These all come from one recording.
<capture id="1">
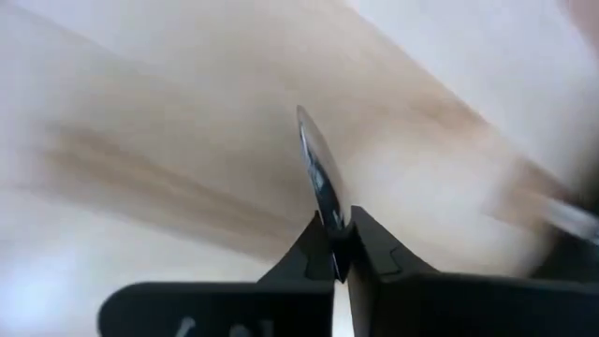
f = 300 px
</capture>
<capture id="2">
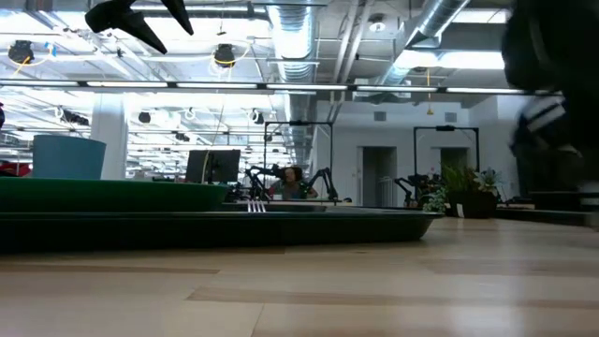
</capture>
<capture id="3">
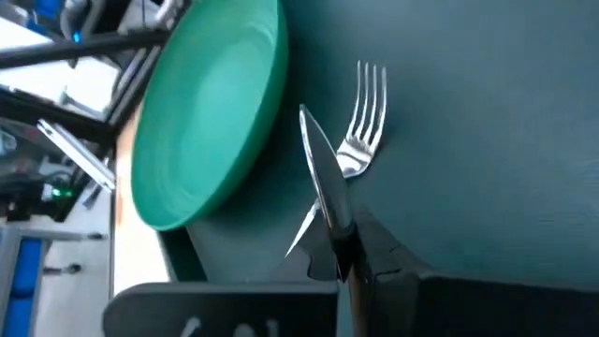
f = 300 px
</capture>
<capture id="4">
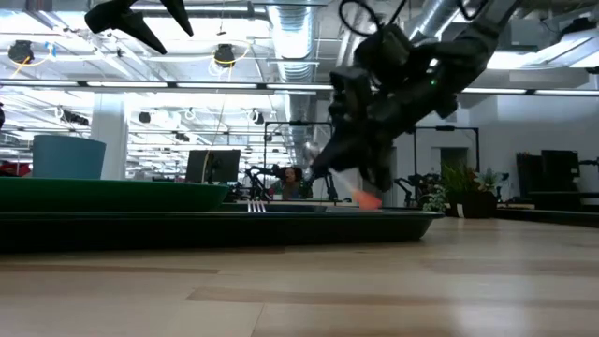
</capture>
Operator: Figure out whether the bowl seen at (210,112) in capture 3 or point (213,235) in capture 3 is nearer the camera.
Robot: point (213,235) in capture 3
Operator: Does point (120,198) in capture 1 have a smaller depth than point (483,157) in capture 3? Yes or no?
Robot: yes
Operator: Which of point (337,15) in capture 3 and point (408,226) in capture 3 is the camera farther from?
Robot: point (337,15) in capture 3
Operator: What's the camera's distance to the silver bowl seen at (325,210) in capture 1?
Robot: around 8.8 centimetres
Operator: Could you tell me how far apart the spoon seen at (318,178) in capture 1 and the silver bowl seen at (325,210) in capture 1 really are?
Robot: around 1.0 centimetres
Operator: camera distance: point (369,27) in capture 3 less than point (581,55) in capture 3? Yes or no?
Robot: no
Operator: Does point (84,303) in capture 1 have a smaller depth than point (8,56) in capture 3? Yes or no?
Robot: yes
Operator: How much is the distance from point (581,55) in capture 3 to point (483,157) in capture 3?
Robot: around 5.7 centimetres
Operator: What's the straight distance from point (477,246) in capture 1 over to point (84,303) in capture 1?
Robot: around 20.0 centimetres
